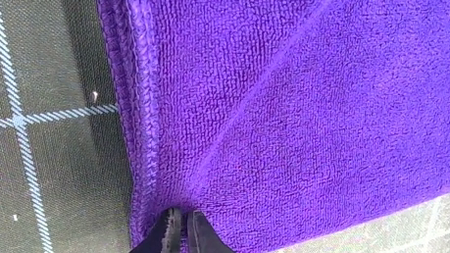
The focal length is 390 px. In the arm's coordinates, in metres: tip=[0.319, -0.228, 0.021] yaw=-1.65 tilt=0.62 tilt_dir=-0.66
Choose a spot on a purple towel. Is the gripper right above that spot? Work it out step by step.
Purple towel: at (309, 80)
Going straight down, the gripper lands at: (182, 218)
Error right in the picture ≈ 0.048 m
Error up in the picture ≈ 0.051 m
Picture right, in the arm's axes = (cos(yaw), sin(yaw)) = (cos(-1.65), sin(-1.65)) = (-0.079, -0.997)
Picture up, in the arm's axes = (-sin(yaw), cos(yaw)) = (0.997, -0.079)
Move = error right · picture right + error up · picture up = 0.048 · (-0.079, -0.997) + 0.051 · (0.997, -0.079) = (0.047, -0.052) m
Goal = tip + move = (0.319, -0.228) + (0.047, -0.052) = (0.366, -0.280) m
Distance to move = √(0.047² + (-0.052)²) = 0.070 m
Lined up (within 0.02 m)? 0.070 ≥ 0.02, so no
